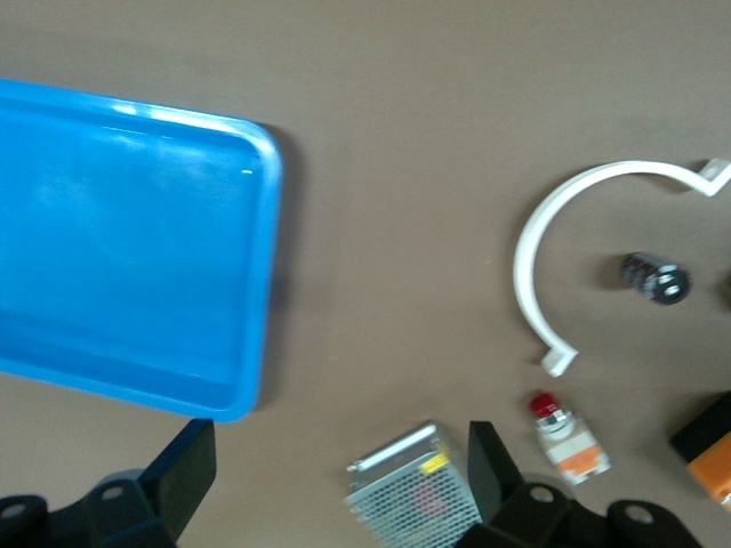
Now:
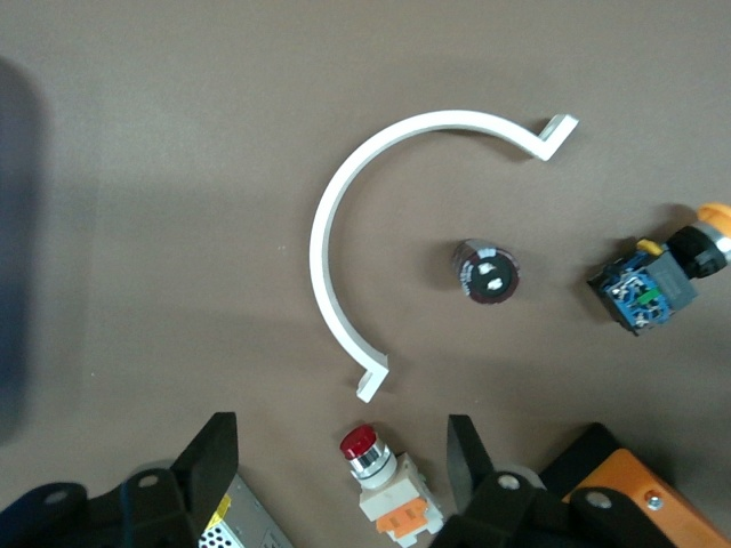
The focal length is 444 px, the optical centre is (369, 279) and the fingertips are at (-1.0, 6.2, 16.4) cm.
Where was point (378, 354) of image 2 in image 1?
[562, 340]
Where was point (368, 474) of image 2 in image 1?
[555, 428]
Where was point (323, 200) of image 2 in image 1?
[527, 229]
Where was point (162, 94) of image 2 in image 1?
[398, 149]
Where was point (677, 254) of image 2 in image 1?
out of view
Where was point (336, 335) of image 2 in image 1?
[534, 328]
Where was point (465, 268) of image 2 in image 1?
[649, 279]
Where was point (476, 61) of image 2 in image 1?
[650, 119]
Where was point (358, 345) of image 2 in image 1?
[550, 335]
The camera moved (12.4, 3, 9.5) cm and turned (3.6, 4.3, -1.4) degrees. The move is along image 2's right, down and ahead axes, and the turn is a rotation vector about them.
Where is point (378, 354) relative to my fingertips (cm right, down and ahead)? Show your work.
Same point in image 1: (562, 340)
Lens distortion: small
Without the rotation = (562, 340) rotated by (-3.6, -4.3, 1.4) degrees = (524, 371)
Shift in x = 524 − 378 = 146 px
Pixels from centre = 524 − 369 = 155 px
Depth = (focal length × move right − pixels from centre × move ahead) ÷ shift = (444 × 12.4 − 155 × 9.5) ÷ 146 = (5505.6 − 1472.5) ÷ 146 = 4033.1 ÷ 146 = 27.6 cm
Right of the camera = (x − centre x) × depth ÷ focal length = (378 − 369) × 27.6 ÷ 444 = 0.6 cm
Down from the camera = (y − centre y) × depth ÷ focal length = (354 − 279) × 27.6 ÷ 444 = 4.7 cm
From the fingertips = (right, down, depth) − fingertips = (0.6, 4.7, 27.6) − (-1.0, 6.2, 16.4) = (1.6, -1.5, 11.2) cm
Between the fingers? no
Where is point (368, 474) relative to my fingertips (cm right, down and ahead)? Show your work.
Same point in image 1: (555, 428)
Lens distortion: small
Without the rotation = (555, 428) rotated by (-3.6, -4.3, 1.4) degrees = (517, 459)
Shift in x = 517 − 368 = 149 px
Pixels from centre = 517 − 369 = 148 px
Depth = (focal length × move right − pixels from centre × move ahead) ÷ shift = (444 × 12.4 − 148 × 9.5) ÷ 149 = (5505.6 − 1406) ÷ 149 = 4099.6 ÷ 149 = 27.5 cm
Right of the camera = (x − centre x) × depth ÷ focal length = (368 − 369) × 27.5 ÷ 444 = -0.1 cm
Down from the camera = (y − centre y) × depth ÷ focal length = (474 − 279) × 27.5 ÷ 444 = 12.1 cm
From the fingertips = (right, down, depth) − fingertips = (-0.1, 12.1, 27.5) − (-1.0, 6.2, 16.4) = (0.9, 5.9, 11.1) cm
Between the fingers? no
